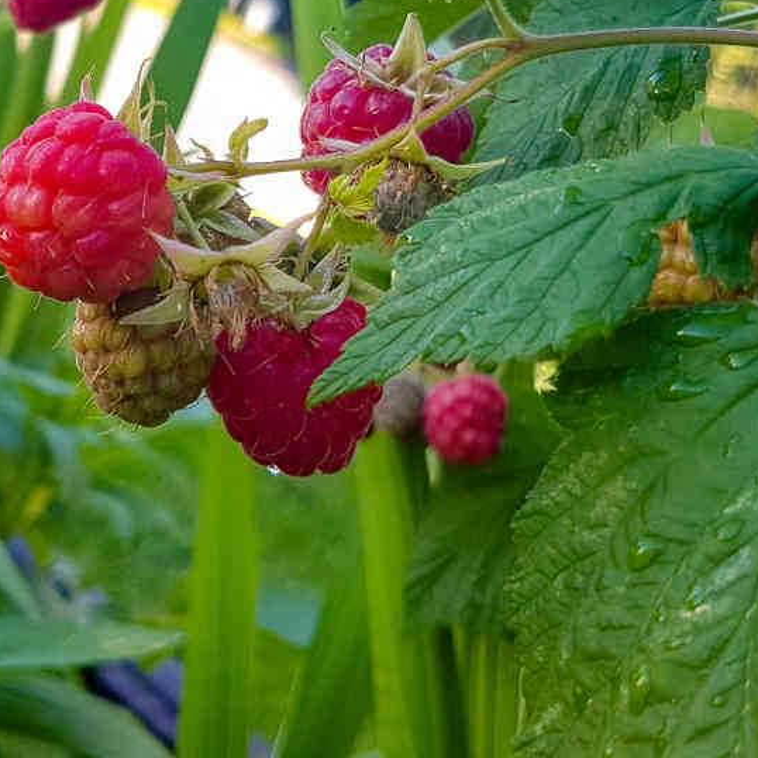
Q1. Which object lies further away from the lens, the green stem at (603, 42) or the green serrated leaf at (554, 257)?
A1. Between the green stem at (603, 42) and the green serrated leaf at (554, 257), the object deeper in the scene is the green stem.

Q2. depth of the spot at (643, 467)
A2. The distance between the lens and the spot at (643, 467) is 146 mm.

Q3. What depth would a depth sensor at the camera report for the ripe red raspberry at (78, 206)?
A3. Looking through the camera, the ripe red raspberry at (78, 206) is about 164 mm away.

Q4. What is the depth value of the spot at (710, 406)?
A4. The spot at (710, 406) has a depth from the camera of 146 mm.

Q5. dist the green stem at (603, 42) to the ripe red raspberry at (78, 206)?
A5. The direct distance between the green stem at (603, 42) and the ripe red raspberry at (78, 206) works out to 54 mm.

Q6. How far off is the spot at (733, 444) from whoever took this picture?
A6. Seen from the camera, the spot at (733, 444) lies at a depth of 145 mm.

